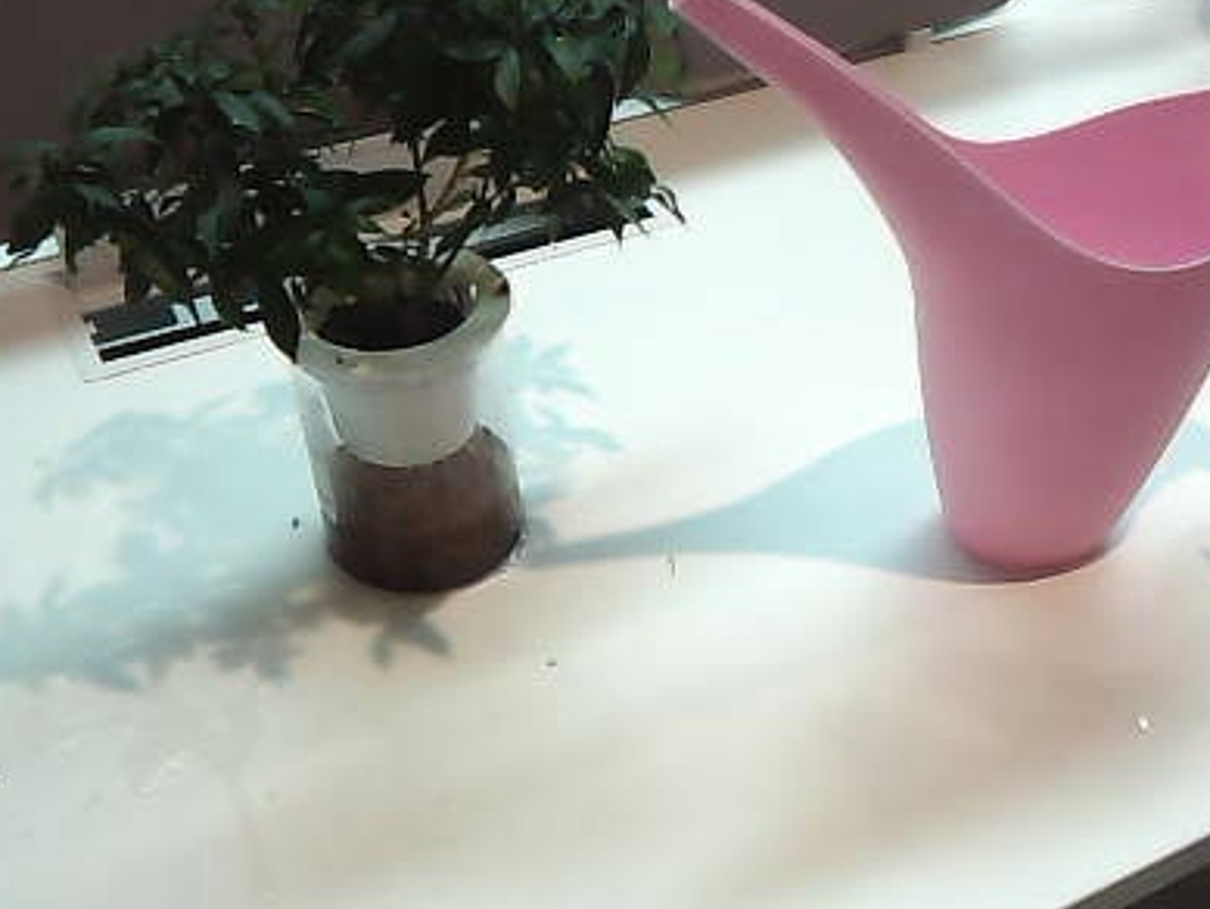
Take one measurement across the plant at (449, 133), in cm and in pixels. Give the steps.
Real size ≈ 22.2 cm
Edges: (131, 56), (657, 184)
Size in pixels = √((657 − 131)² + (184 − 56)²) = 541 px
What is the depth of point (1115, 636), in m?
0.672
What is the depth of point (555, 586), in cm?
70.2
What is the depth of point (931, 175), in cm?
54.2
